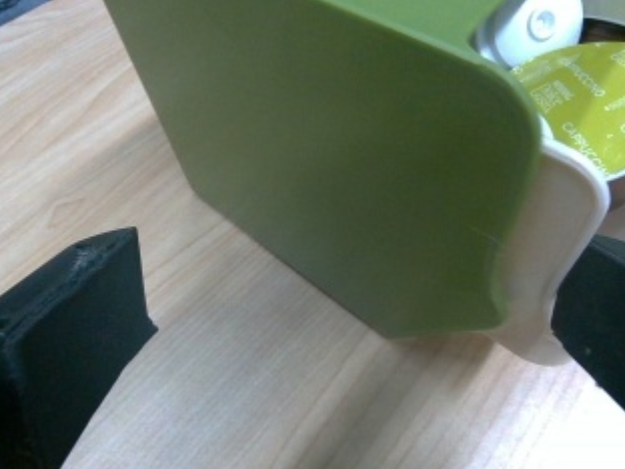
Which of pixel (181, 315) and pixel (223, 49) is at the front, depth-wise?
Answer: pixel (223, 49)
Give the depth of pixel (277, 373) relative to the camera. Use centimeters.
Answer: approximately 16.9 centimeters
The sleeve at (315, 143) — depth (centimeters)?
Answer: approximately 10.9 centimeters
For pixel (523, 273) and pixel (9, 253), which is farther from the camera?
Answer: pixel (9, 253)
How far away from the viewer does pixel (463, 249) sit (centimeters)?
Answer: approximately 9.6 centimeters
What's the distance between pixel (277, 373) and pixel (181, 315) (centimeters)?
Answer: approximately 4.9 centimeters
how far is it pixel (523, 273) to the sleeve at (315, 143)
Use centimeters.
Answer: approximately 5.6 centimeters
